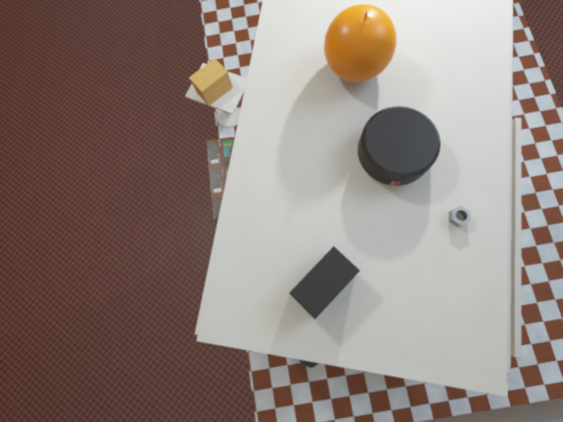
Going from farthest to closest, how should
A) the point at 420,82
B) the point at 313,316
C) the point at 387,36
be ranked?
the point at 420,82, the point at 387,36, the point at 313,316

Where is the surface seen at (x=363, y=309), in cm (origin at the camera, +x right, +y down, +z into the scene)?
(8.7, 10.5, 37.3)

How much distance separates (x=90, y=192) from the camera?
6.198ft

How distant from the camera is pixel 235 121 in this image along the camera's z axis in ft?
3.617

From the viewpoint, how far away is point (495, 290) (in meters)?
0.370

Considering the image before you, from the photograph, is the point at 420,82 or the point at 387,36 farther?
the point at 420,82

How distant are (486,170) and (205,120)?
1746mm

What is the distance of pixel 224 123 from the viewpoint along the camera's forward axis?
110.3 cm

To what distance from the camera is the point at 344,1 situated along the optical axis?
1.537ft

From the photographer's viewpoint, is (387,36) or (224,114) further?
(224,114)

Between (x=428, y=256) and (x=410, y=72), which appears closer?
(x=428, y=256)

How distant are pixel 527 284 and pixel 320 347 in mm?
848

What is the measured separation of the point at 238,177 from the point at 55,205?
6.123 feet

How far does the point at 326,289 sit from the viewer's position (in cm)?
34.7

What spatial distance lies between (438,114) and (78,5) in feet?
8.443

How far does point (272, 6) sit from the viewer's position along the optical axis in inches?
18.63

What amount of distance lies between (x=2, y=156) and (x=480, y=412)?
251.9cm

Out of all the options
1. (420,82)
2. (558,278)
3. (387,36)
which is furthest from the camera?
(558,278)

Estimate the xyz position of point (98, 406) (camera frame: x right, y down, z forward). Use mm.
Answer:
(-844, 905, 1628)

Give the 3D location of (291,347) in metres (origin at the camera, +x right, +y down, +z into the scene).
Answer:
(0.011, 0.143, 0.368)

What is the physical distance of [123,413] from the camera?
1.615 m

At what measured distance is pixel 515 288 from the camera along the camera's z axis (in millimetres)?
665

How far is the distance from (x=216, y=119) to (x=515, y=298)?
90.6 cm
